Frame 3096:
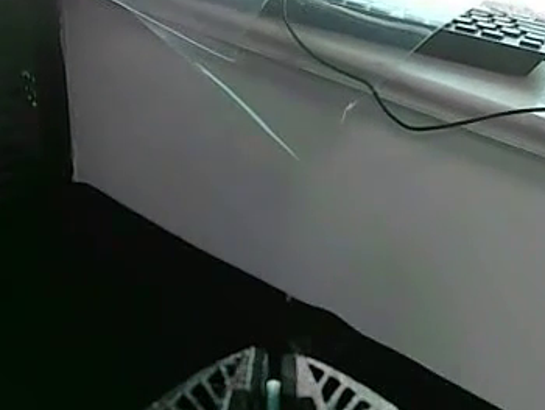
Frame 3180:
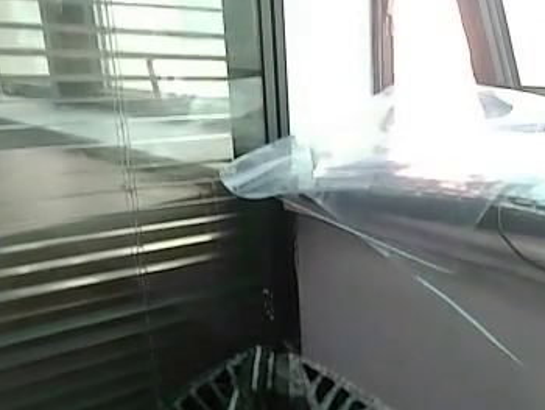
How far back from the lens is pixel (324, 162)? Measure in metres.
approx. 0.727 meters
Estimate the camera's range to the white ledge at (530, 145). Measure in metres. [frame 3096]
approx. 0.480 meters
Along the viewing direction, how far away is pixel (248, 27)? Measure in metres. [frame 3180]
approx. 0.812 meters
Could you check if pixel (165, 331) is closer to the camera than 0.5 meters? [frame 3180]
no
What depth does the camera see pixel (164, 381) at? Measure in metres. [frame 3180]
approx. 0.841 meters
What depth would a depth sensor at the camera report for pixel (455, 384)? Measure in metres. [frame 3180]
approx. 0.696 meters
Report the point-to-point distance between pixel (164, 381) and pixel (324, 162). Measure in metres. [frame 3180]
approx. 0.333 meters
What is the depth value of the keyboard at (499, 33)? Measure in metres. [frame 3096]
approx. 0.533 meters
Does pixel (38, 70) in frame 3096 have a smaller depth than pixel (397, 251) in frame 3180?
no
